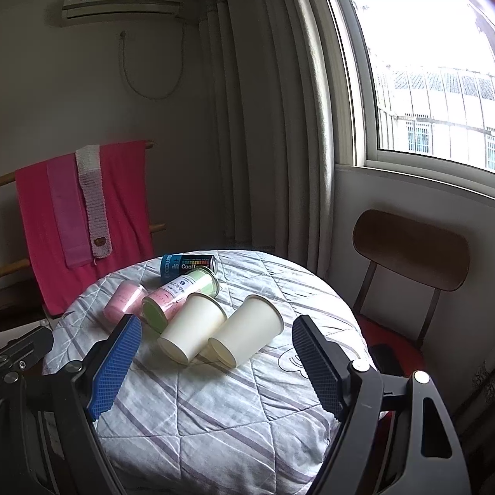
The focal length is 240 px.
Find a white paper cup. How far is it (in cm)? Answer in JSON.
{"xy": [257, 322], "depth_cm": 29.1}
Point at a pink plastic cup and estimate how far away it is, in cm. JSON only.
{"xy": [128, 297], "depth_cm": 37.8}
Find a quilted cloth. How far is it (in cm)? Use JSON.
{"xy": [201, 427], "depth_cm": 20.8}
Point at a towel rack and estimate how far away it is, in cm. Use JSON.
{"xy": [22, 264], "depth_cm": 92.1}
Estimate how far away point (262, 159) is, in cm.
107.8
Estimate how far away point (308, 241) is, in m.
0.939
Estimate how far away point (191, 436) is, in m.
0.198
